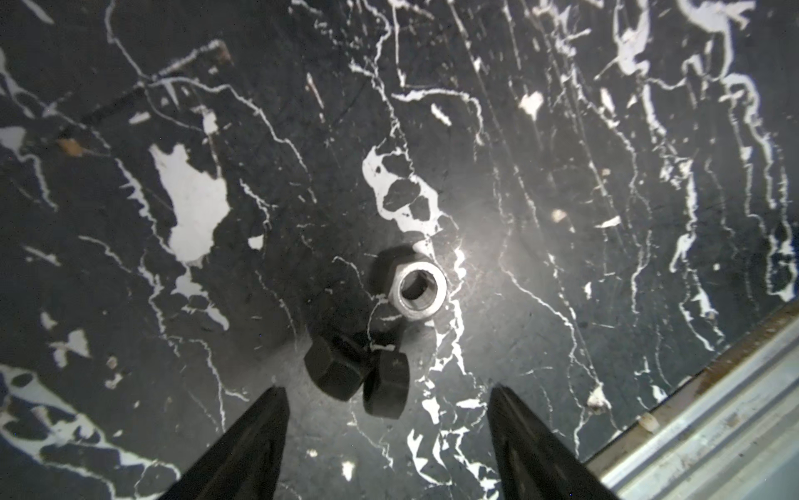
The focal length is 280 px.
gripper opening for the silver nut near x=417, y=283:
2.6 cm.
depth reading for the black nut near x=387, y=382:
10.5 cm.
